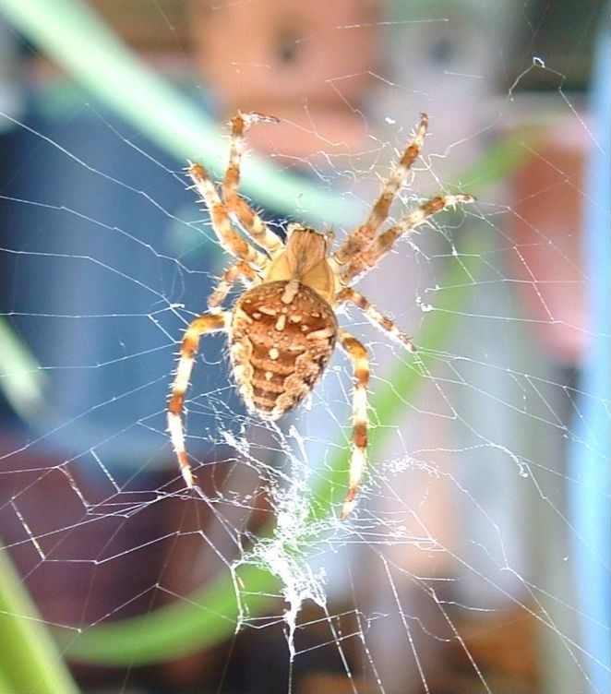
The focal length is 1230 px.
how long is the spider at [293, 300]
Approx. 39 millimetres.

